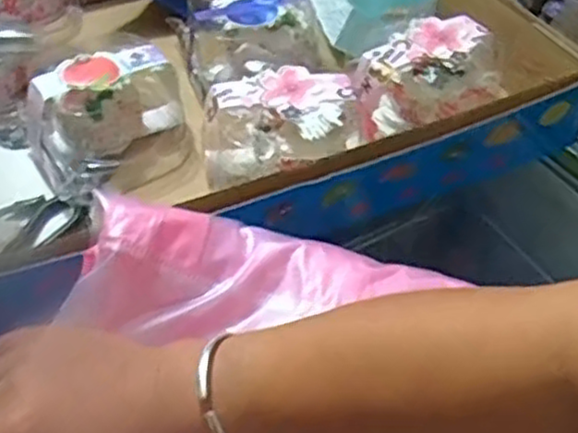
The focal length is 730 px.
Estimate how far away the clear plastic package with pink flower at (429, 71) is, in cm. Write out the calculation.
Endpoints: (356, 92), (494, 47)
Real size ≈ 12.4 cm
Size in the image = sqrt((494 - 356)^2 + (92 - 47)^2) = 145 px
Distance from the camera = focal length * real size / size in the image = 730 * 12.4 / 145 = 62.4 cm
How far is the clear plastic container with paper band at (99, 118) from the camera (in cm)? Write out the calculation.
Endpoints: (26, 135), (181, 94)
Real size ≈ 13.1 cm
Size in the image = sqrt((181 - 26)^2 + (135 - 94)^2) = 160 px
Distance from the camera = focal length * real size / size in the image = 730 * 13.1 / 160 = 59.8 cm
